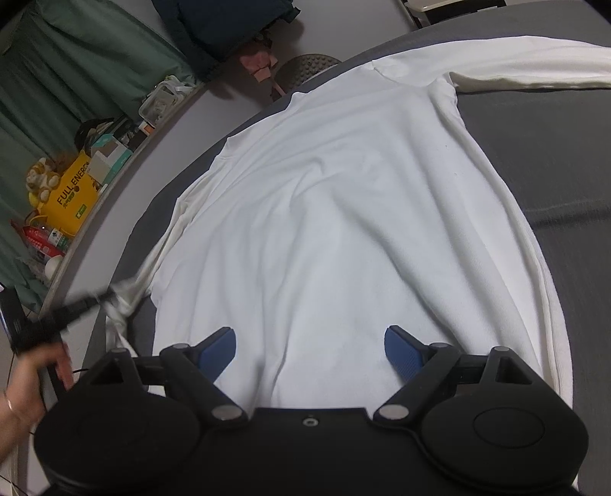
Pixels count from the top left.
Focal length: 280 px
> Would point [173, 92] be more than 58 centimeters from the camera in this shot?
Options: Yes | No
Yes
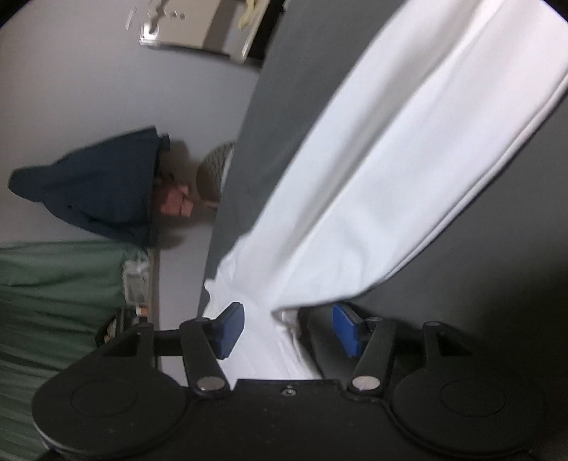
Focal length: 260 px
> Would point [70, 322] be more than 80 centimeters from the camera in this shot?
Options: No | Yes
Yes
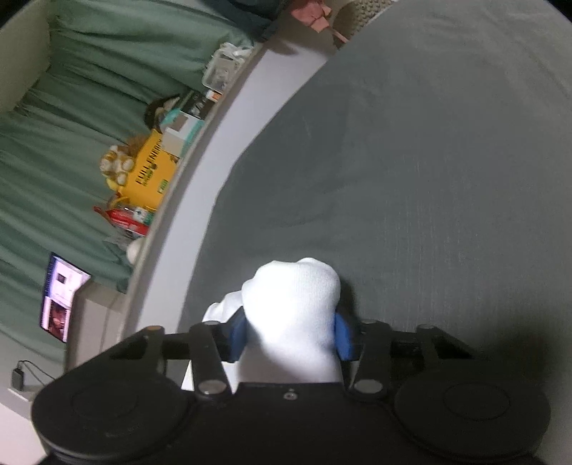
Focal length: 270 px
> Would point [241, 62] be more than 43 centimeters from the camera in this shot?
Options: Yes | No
Yes
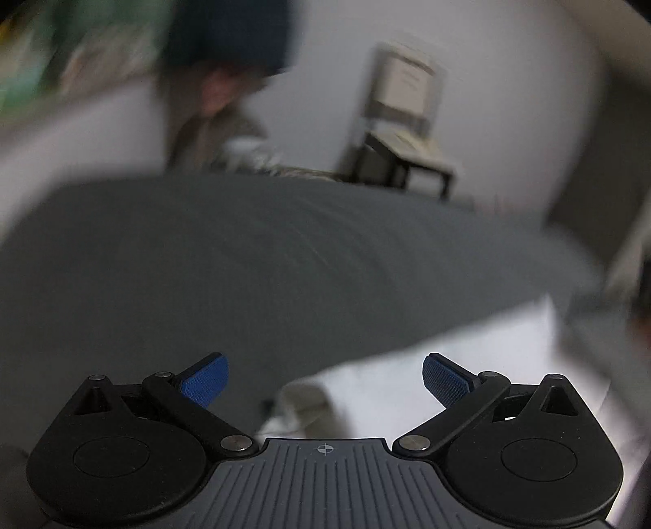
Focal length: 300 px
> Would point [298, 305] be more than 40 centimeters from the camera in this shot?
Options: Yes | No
No
